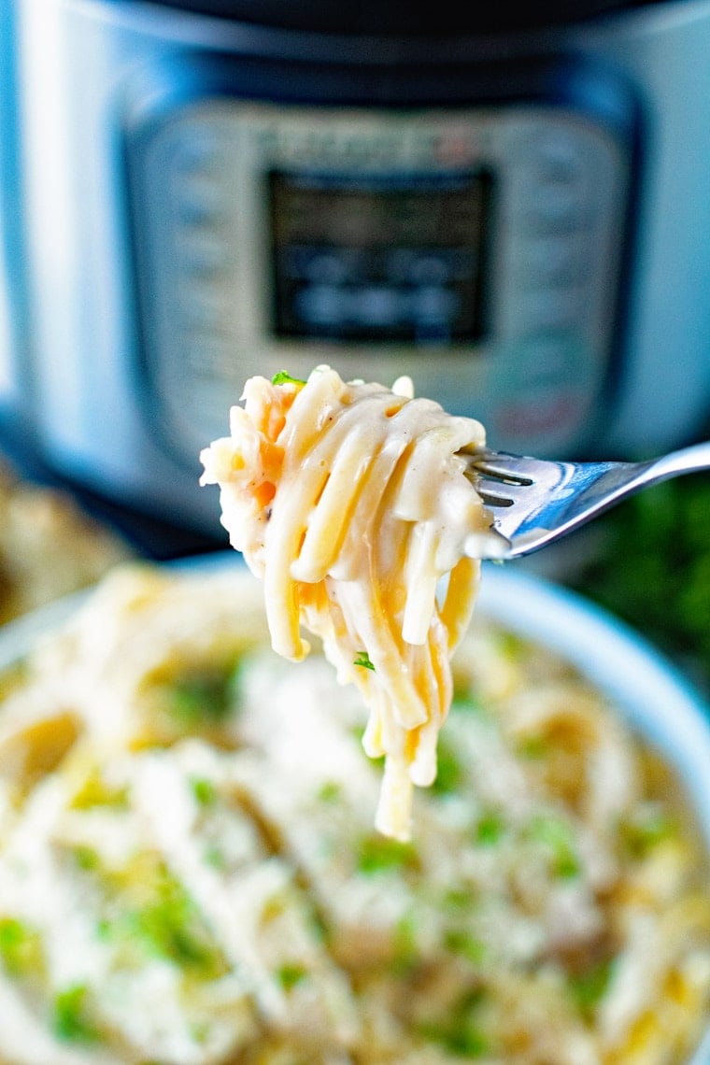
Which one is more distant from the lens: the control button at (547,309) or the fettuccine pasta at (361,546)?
the control button

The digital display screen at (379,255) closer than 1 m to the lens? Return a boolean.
true

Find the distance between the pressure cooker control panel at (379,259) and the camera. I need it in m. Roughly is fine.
0.64 m

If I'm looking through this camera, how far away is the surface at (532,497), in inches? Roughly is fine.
18 in

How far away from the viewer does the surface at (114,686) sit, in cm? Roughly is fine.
60 cm

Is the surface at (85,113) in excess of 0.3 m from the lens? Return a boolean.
true

